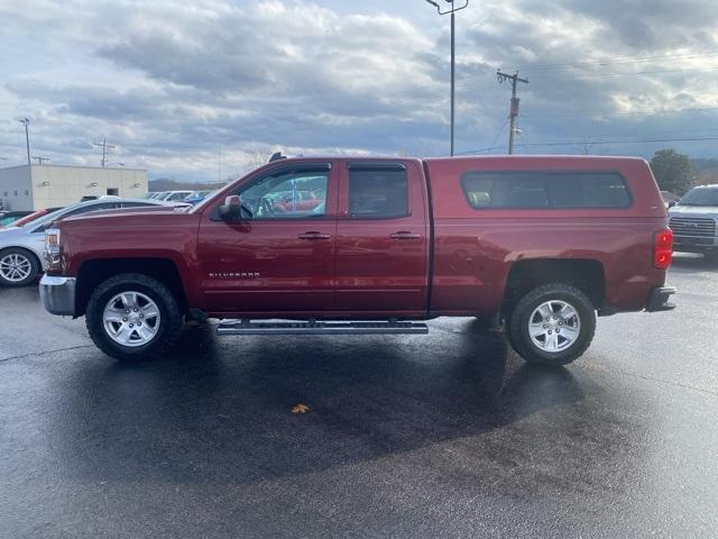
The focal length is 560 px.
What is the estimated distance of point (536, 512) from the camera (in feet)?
10.4

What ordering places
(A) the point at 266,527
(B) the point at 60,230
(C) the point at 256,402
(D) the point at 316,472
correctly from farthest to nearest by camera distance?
(B) the point at 60,230 > (C) the point at 256,402 > (D) the point at 316,472 > (A) the point at 266,527

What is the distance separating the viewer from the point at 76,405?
15.3ft

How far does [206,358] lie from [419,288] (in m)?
2.37

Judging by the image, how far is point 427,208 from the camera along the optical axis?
5.62 meters

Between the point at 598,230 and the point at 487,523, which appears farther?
the point at 598,230

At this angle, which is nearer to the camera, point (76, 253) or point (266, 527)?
point (266, 527)

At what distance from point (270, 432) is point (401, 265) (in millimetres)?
2180

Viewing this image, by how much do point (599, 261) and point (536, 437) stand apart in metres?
2.26

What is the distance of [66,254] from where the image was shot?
5.59m

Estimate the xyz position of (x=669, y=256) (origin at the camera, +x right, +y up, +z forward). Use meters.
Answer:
(3.08, 0.13, 5.60)

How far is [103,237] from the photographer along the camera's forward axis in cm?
554

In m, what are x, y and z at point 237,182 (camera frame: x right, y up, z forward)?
(-1.22, 0.87, 5.68)

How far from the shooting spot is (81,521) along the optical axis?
3.04m

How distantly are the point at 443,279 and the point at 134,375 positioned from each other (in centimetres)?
315

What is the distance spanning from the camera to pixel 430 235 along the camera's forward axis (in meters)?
5.57

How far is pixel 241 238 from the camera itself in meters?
5.52

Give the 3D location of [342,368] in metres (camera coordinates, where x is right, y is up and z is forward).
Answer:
(-0.16, -1.00, 5.68)

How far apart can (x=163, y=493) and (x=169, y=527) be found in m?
0.36

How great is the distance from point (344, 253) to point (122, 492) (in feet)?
9.69

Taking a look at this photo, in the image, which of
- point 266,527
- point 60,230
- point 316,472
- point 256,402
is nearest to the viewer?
point 266,527

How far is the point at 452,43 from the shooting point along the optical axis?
25094mm

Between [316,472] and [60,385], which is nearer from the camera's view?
[316,472]
